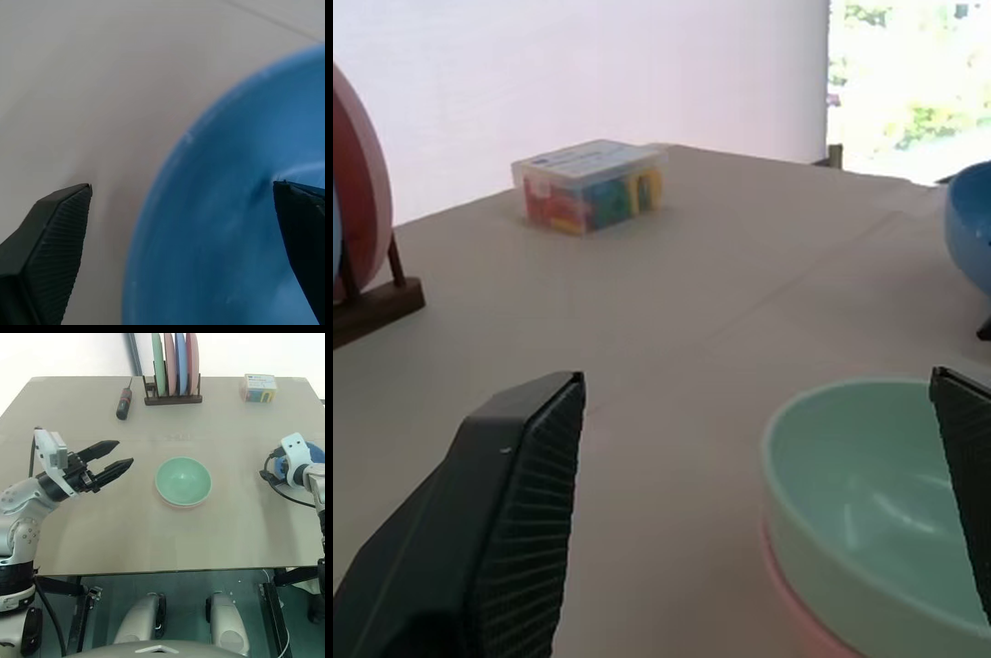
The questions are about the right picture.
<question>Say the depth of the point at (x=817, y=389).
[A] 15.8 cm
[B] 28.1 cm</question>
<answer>[B] 28.1 cm</answer>
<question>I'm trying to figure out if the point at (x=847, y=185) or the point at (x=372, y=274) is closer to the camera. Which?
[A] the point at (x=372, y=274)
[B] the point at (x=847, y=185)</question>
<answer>[A] the point at (x=372, y=274)</answer>
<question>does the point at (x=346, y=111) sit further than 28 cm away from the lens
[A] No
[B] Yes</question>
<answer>[B] Yes</answer>
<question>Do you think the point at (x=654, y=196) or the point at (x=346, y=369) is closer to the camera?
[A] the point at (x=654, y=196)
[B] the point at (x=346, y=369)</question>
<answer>[B] the point at (x=346, y=369)</answer>
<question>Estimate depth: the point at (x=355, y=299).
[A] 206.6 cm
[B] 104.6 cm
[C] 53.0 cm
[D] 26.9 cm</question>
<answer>[C] 53.0 cm</answer>
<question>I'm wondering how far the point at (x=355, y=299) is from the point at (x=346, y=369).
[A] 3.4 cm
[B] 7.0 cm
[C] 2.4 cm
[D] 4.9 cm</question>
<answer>[B] 7.0 cm</answer>
